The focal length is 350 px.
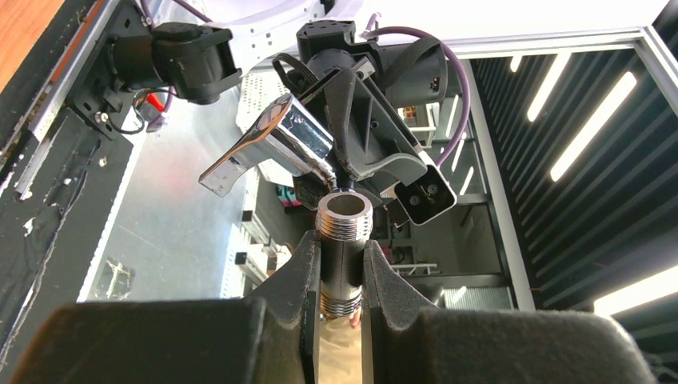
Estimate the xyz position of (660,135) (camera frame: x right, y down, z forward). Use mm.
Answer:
(2089, -398, 2263)

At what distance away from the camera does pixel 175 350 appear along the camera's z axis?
0.031m

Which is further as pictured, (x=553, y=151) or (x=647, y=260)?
(x=553, y=151)

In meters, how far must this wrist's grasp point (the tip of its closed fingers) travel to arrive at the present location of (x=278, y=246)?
0.967

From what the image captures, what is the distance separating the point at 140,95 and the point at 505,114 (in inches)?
176.85

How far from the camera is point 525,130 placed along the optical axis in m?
3.851

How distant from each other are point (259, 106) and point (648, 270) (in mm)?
2971

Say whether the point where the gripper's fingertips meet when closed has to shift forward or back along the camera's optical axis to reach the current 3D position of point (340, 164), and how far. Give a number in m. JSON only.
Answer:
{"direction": "forward", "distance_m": 0.021}

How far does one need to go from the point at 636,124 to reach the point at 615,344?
319.2 cm

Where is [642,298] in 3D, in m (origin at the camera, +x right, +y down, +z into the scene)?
(1.970, 0.678, 2.260)

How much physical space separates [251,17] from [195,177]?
302mm

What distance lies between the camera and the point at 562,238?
334.4 centimetres

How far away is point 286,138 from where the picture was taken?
0.497ft

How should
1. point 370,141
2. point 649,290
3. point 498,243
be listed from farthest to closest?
point 498,243
point 649,290
point 370,141

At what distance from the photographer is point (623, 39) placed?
0.744m

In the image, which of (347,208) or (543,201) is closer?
(347,208)

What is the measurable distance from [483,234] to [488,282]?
62.1 centimetres

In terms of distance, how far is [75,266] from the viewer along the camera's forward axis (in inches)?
14.17

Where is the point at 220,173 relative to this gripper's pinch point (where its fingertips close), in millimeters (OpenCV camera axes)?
(-62, -30, 23)

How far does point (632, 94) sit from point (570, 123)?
74.4cm

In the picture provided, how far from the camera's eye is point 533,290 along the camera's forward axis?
3847mm

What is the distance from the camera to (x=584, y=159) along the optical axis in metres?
2.964

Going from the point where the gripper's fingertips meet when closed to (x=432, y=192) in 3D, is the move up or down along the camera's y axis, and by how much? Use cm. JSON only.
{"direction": "up", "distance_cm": 2.1}

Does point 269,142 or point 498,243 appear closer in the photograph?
point 269,142

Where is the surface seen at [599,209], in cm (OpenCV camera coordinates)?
(211.8, 11.3, 284.5)

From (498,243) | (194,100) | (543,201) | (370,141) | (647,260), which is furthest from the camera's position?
(498,243)

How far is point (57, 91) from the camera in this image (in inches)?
13.87
